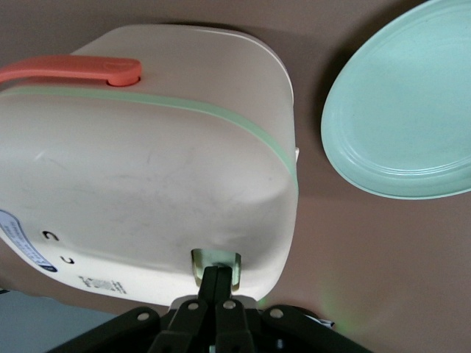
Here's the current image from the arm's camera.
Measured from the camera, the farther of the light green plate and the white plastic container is the light green plate.
